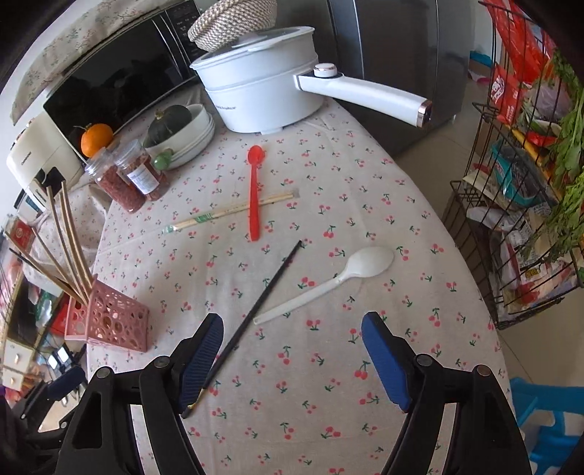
**Question:** depth of the surface at x=162, y=239
**Answer:** 0.311 m

**Question:** depth of the surface at x=248, y=424
**Answer:** 0.173 m

**Question:** depth of the surface at x=319, y=305
**Answer:** 0.218 m

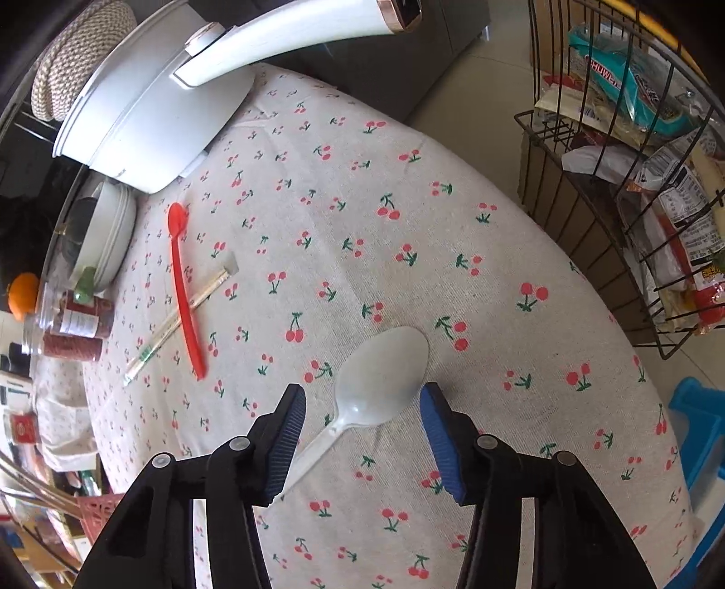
**Question:** depth of the surface at x=210, y=395
**Answer:** 0.173 m

**Question:** depth of the surface at x=250, y=306
**Answer:** 0.171 m

**Question:** depth of the surface at x=458, y=491
**Answer:** 0.066 m

